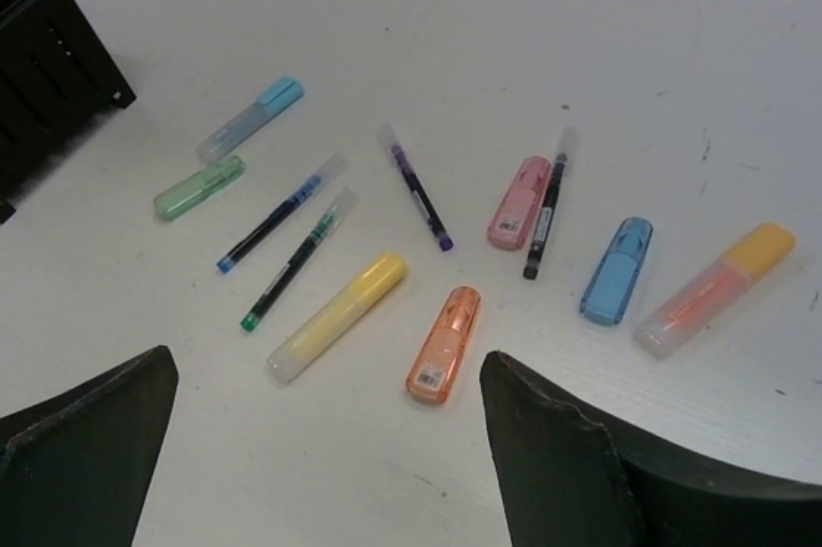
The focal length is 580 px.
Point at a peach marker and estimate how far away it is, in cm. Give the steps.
Position in the image: (768, 244)
Opposite edges: (702, 272), (729, 304)
Apparent span = √((729 − 702)² + (304 − 272)²) = 42 px
True span ≈ 2.6 cm
Depth = focal length × true span ÷ apparent span = 580 × 2.6 ÷ 42 = 35.9 cm
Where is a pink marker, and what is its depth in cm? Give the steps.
Position in the image: (513, 222)
Opposite edges: (506, 195), (538, 210)
Apparent span = √((538 − 506)² + (210 − 195)²) = 35 px
True span ≈ 2.5 cm
Depth = focal length × true span ÷ apparent span = 580 × 2.5 ÷ 35 = 41.4 cm
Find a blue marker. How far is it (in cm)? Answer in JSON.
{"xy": [605, 303], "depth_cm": 36.5}
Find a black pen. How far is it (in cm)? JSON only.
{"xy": [572, 136], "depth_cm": 45.7}
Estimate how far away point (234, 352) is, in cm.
41.7
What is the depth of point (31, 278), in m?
0.499
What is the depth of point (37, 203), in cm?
55.1
